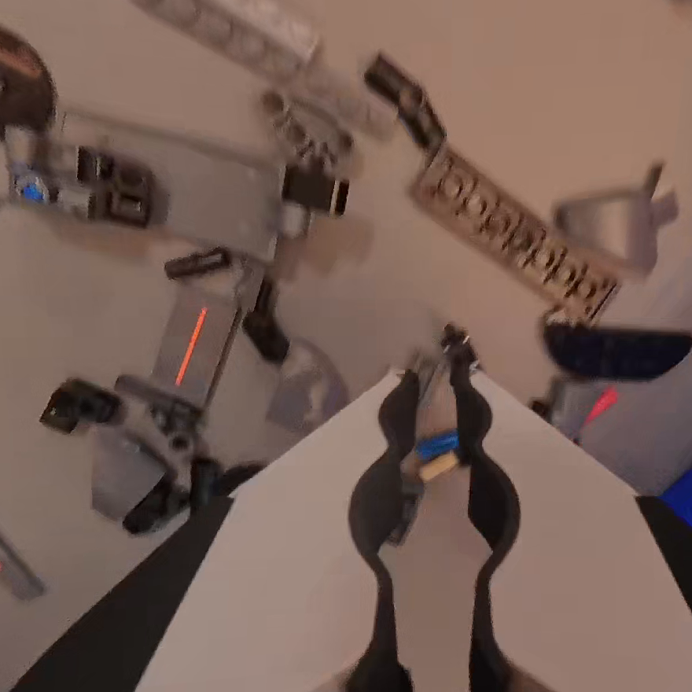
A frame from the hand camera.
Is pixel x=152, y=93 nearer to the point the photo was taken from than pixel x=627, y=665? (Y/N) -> N.
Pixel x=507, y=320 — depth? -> Around 18.6 cm.
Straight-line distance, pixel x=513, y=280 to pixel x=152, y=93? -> Around 10.4 cm.
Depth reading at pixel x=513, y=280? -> Around 18.3 cm.
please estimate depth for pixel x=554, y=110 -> Around 17.1 cm.
